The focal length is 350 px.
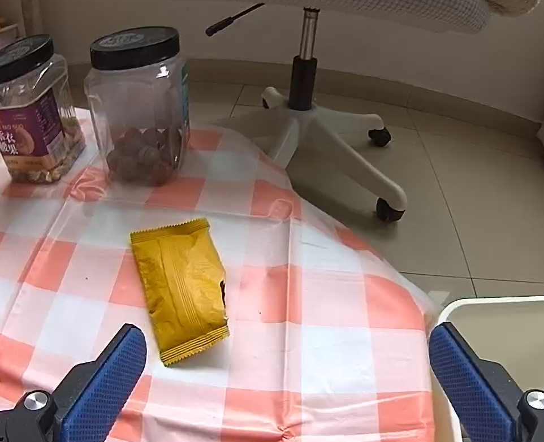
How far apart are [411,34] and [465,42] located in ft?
0.664

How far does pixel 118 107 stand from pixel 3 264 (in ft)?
0.665

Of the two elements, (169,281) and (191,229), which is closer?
(169,281)

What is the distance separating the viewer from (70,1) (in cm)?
93.8

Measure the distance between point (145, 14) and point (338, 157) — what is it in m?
0.882

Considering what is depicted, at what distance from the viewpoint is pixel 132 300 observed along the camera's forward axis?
0.273 m

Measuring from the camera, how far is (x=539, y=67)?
3.103 feet

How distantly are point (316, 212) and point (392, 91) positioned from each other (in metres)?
0.957

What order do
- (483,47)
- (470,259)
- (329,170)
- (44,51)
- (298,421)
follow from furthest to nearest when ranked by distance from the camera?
(483,47) > (329,170) > (470,259) > (44,51) > (298,421)

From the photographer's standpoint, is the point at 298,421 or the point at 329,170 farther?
the point at 329,170

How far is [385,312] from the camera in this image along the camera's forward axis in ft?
0.921

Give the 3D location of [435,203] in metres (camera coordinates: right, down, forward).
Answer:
(0.401, -0.045, 0.795)

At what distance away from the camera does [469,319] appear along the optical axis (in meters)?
0.290

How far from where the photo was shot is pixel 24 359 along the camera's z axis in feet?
0.718

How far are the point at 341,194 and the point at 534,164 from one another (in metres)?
0.842

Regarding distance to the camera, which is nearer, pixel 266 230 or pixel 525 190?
pixel 266 230

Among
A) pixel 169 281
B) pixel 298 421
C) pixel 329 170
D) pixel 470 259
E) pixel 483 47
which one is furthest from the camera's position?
pixel 483 47

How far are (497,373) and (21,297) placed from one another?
0.350m

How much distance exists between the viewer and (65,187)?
0.362 metres

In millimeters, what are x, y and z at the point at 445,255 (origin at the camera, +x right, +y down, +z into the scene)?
(372, 73, 681)

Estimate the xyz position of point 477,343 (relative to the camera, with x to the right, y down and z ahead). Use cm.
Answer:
(21.8, 13.0, 30.8)

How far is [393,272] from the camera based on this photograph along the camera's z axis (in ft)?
1.122

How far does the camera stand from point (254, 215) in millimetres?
348
